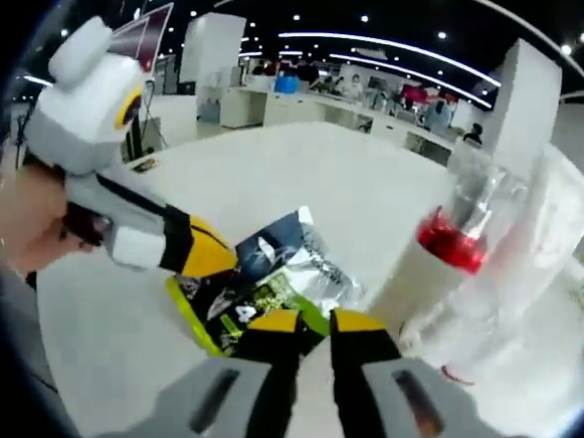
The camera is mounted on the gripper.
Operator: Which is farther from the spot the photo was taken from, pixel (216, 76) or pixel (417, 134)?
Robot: Pixel (216, 76)
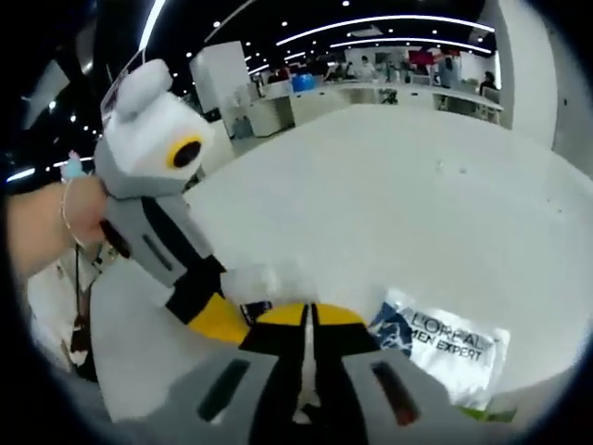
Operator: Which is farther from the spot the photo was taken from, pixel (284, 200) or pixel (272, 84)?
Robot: Pixel (272, 84)
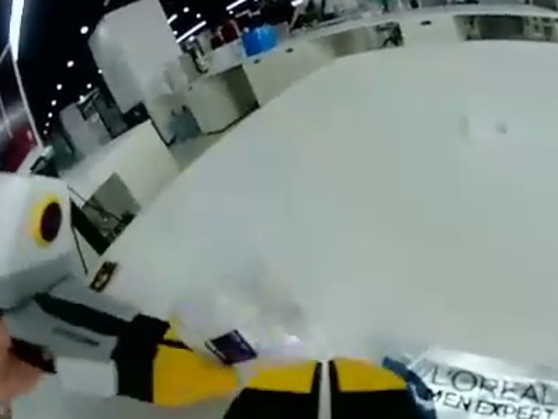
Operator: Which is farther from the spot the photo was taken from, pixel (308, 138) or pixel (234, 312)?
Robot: Pixel (308, 138)
